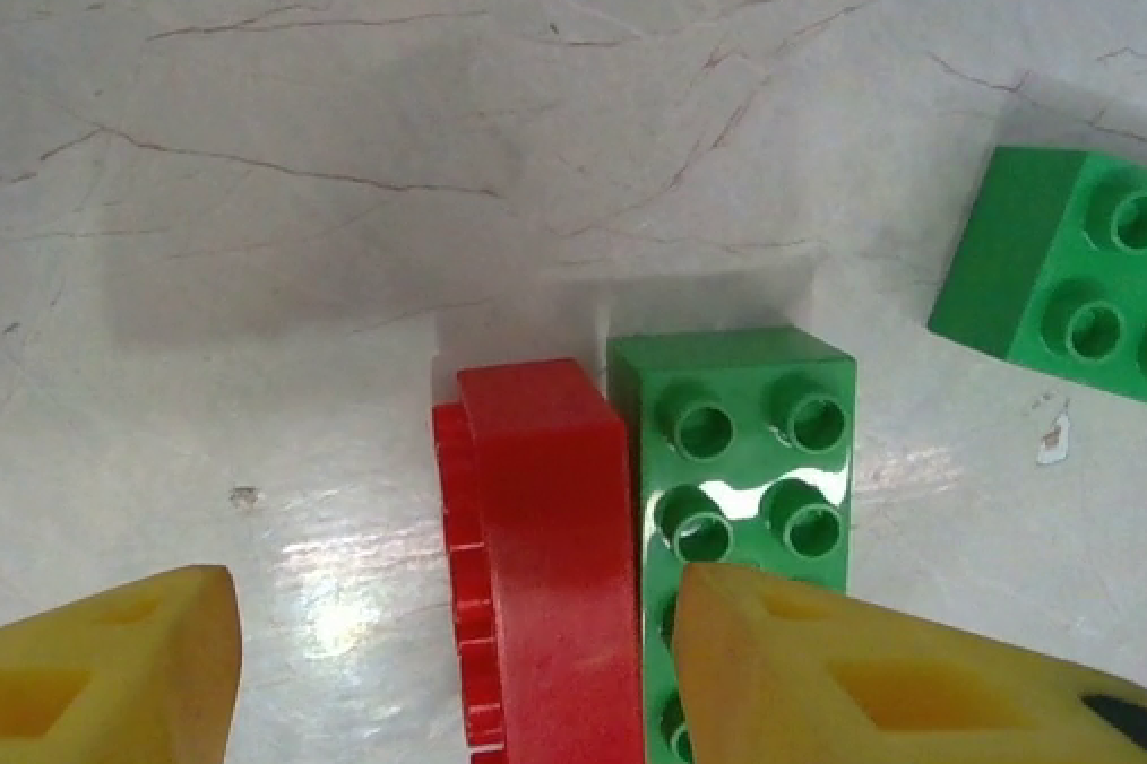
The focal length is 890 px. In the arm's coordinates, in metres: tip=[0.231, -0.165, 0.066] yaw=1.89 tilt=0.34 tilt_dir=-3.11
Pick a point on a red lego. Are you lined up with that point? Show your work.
Red lego: at (535, 466)
Going straight down, the gripper lands at: (427, 479)
Gap right in the image ≈ 0.011 m
Gap up in the image ≈ 0.011 m
Image right, in the arm's axes = (cos(yaw), sin(yaw)) = (cos(1.89), sin(1.89)) = (-0.314, 0.949)
Image up, in the arm's axes = (-sin(yaw), cos(yaw)) = (-0.949, -0.314)
Move = gap right × image right + gap up × image up = 0.011 × (-0.314, 0.949) + 0.011 × (-0.949, -0.314) = (-0.014, 0.007) m
Target = tip + move = (0.231, -0.165) + (-0.014, 0.007) = (0.217, -0.158) m
Distance to move = √((-0.014)² + 0.007²) = 0.016 m
Lined up (within 0.02 m)? 0.016 < 0.02, so yes
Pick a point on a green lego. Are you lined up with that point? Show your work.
Green lego: at (1066, 274)
Going straight down, the gripper lands at: (427, 479)
Gap right in the image ≈ 0.090 m
Gap up in the image ≈ 0.030 m
Image right, in the arm's axes = (cos(yaw), sin(yaw)) = (cos(1.89), sin(1.89)) = (-0.314, 0.949)
Image up, in the arm's axes = (-sin(yaw), cos(yaw)) = (-0.949, -0.314)
Move = gap right × image right + gap up × image up = 0.090 × (-0.314, 0.949) + 0.030 × (-0.949, -0.314) = (-0.057, 0.076) m
Target = tip + move = (0.231, -0.165) + (-0.057, 0.076) = (0.174, -0.089) m
Distance to move = √((-0.057)² + 0.076²) = 0.095 m
Lined up (within 0.02 m)? 0.095 ≥ 0.02, so no
